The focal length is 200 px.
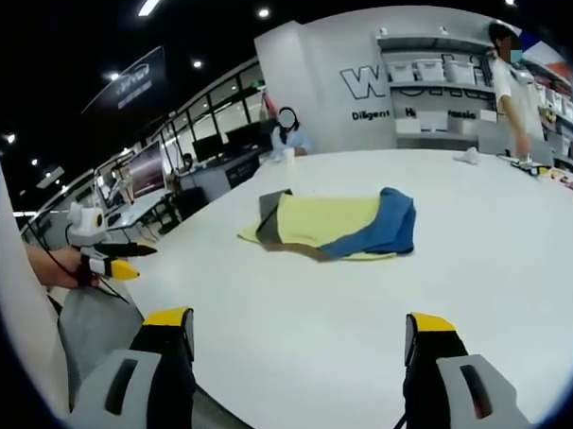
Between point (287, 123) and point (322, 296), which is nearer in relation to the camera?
point (322, 296)

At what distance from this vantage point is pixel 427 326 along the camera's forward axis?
0.222 ft

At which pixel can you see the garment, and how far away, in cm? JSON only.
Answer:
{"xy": [338, 223], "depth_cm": 42.5}

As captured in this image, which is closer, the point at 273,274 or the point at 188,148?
the point at 273,274

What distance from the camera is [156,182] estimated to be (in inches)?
29.58

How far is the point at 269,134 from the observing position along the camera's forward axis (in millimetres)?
2629

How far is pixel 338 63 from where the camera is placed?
6.884ft

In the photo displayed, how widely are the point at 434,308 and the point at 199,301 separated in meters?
0.38

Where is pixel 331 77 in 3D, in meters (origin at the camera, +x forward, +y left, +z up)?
(2.258, -0.591, 1.896)

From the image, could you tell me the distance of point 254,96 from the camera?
11.380 ft

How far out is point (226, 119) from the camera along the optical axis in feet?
13.40

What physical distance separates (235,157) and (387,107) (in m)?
2.11

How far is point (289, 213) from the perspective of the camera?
1.744 ft

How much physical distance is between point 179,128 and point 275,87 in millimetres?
3922

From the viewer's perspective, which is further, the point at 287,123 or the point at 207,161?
the point at 207,161

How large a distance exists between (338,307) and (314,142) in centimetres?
277.7

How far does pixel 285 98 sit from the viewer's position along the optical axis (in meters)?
2.53

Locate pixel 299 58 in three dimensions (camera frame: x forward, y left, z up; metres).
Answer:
(2.116, -0.142, 2.132)
